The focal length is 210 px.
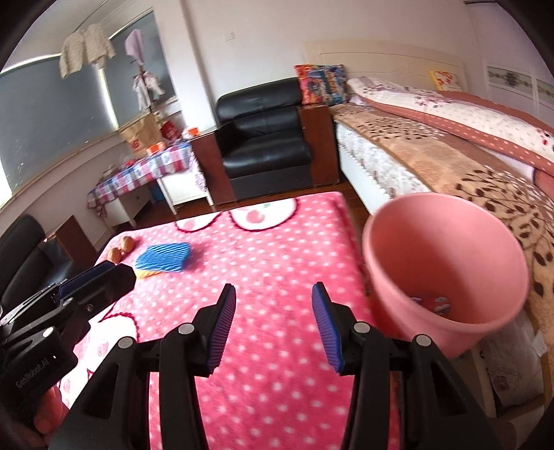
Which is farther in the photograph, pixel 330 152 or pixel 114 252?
pixel 330 152

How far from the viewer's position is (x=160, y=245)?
1.045ft

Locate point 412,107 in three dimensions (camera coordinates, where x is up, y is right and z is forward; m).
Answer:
(0.543, 0.583, 0.649)

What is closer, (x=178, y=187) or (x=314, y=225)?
(x=314, y=225)

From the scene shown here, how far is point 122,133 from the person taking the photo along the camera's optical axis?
1.394 m

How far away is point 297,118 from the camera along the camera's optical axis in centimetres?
146.7

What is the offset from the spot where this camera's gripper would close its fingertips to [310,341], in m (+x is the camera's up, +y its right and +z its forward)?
(-0.061, 0.031, 0.048)

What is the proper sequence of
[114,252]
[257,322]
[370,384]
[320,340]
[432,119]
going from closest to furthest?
[370,384]
[320,340]
[257,322]
[114,252]
[432,119]

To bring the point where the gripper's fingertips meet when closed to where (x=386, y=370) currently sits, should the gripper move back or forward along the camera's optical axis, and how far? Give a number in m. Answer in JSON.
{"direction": "back", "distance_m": 0.077}

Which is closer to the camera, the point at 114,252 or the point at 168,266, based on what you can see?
the point at 168,266

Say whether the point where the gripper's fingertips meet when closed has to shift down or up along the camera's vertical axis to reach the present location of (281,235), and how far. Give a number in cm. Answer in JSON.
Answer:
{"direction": "up", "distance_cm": 3.5}

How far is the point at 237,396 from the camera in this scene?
146 mm

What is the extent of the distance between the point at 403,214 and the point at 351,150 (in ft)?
2.859

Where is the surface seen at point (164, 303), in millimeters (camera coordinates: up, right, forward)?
(-94, -153, 255)

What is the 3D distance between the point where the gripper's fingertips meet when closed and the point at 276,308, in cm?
9.7

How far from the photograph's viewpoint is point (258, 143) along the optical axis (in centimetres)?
136.7

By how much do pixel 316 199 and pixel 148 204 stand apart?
2.266 m

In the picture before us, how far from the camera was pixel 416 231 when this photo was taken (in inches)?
11.02

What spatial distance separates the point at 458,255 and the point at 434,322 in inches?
8.89

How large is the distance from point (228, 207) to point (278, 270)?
1.332 metres

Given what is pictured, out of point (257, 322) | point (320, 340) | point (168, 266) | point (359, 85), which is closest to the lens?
point (320, 340)

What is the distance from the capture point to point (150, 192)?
198.0 cm

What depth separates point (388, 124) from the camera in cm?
69.2

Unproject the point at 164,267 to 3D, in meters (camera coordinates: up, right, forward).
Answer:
(-0.048, -0.162, 0.280)

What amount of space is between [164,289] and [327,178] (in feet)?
4.225

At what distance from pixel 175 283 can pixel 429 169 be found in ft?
1.831

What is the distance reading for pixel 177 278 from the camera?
287 millimetres
